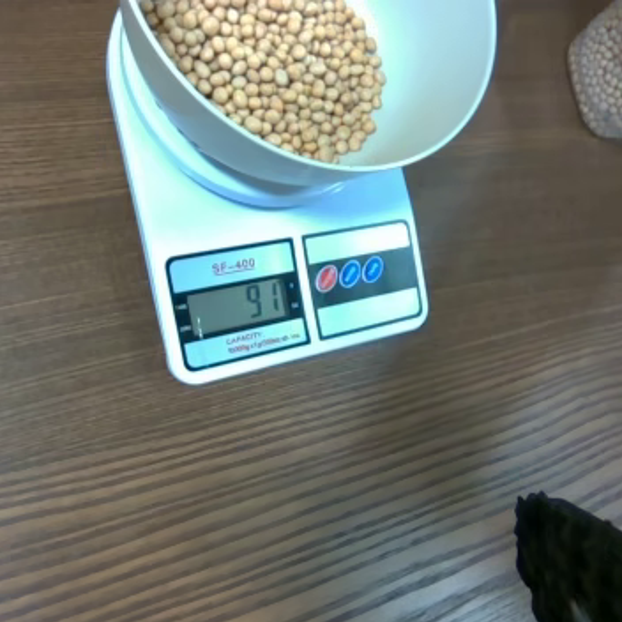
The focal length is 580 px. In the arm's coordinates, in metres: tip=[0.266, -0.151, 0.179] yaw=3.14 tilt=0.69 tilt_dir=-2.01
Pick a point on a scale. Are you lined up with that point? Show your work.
Scale: at (287, 264)
Where the gripper would land if it went straight down: (130, 450)
Offset right in the picture ≈ 0.072 m
Offset up in the picture ≈ 0.093 m
Picture right, in the arm's axes = (cos(yaw), sin(yaw)) = (cos(3.14), sin(3.14)) = (-1.000, 0.002)
Picture up, in the arm's axes = (-sin(yaw), cos(yaw)) = (-0.002, -1.000)
Move = offset right × picture right + offset up × picture up = 0.072 × (-1.000, 0.002) + 0.093 × (-0.002, -1.000) = (-0.072, -0.093) m
New position = tip + move = (0.266, -0.151) + (-0.072, -0.093) = (0.194, -0.244) m
Distance to move = √((-0.072)² + (-0.093)²) = 0.118 m
Lined up (within 0.02 m)? 0.118 ≥ 0.02, so no
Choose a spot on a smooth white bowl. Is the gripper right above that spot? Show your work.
Smooth white bowl: at (435, 34)
Where the gripper would land if it went straight down: (130, 450)
Offset right in the picture ≈ 0.128 m
Offset up in the picture ≈ 0.200 m
Picture right, in the arm's axes = (cos(yaw), sin(yaw)) = (cos(3.14), sin(3.14)) = (-1.000, 0.002)
Picture up, in the arm's axes = (-sin(yaw), cos(yaw)) = (-0.002, -1.000)
Move = offset right × picture right + offset up × picture up = 0.128 × (-1.000, 0.002) + 0.200 × (-0.002, -1.000) = (-0.128, -0.200) m
New position = tip + move = (0.266, -0.151) + (-0.128, -0.200) = (0.138, -0.351) m
Distance to move = √((-0.128)² + (-0.200)²) = 0.237 m
Lined up (within 0.02 m)? 0.237 ≥ 0.02, so no
